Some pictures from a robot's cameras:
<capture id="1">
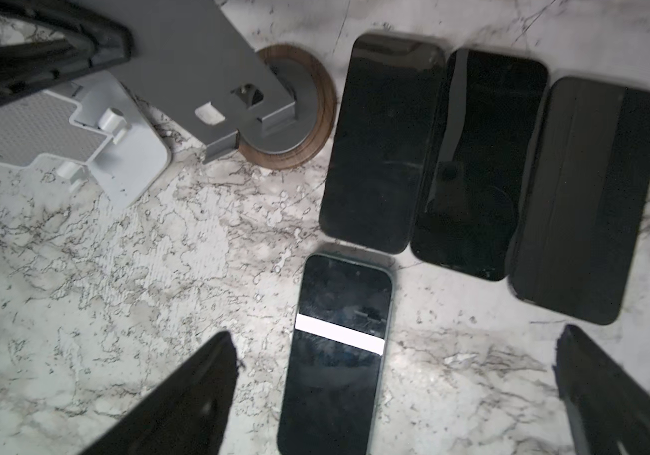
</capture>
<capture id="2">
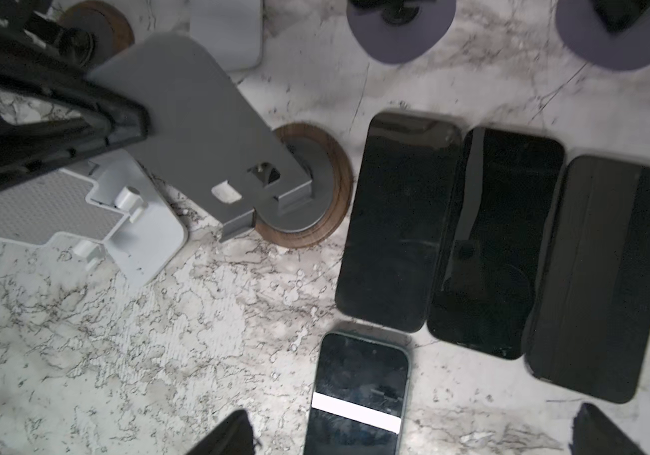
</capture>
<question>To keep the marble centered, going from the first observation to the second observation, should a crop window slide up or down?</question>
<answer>down</answer>
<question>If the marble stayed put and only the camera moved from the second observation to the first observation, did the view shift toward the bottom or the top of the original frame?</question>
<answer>the bottom</answer>
